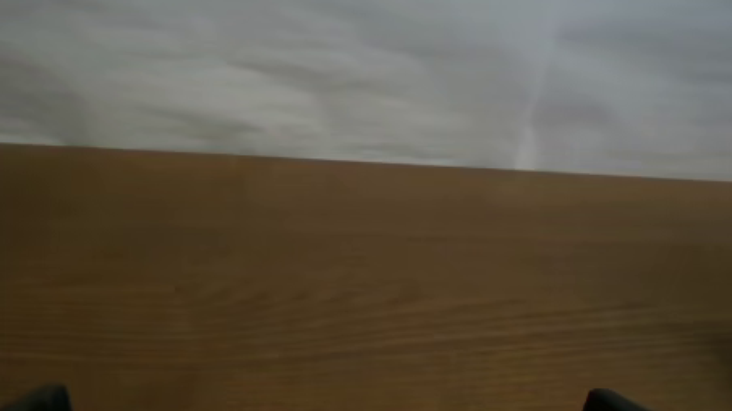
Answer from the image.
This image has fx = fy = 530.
- Depth of pixel [638, 271] from the viewer, in centimeters?
= 49.0
- Compute the depth of pixel [295, 389] in camera coordinates. [centimeters]
= 32.0
- How far away does pixel [459, 60] sit from the point where this was shot, in centimeters?
= 60.8
- depth from camera for pixel [491, 335]
[centimeters]
= 38.7
- Pixel [459, 60] and pixel [638, 277]: distance, in centimeters?
= 29.3
- What's the depth of pixel [669, 196] in this frame, in centimeters?
= 64.6
- how about pixel [638, 277], is it farther than 20 cm from the camera
Return a boolean.
= true
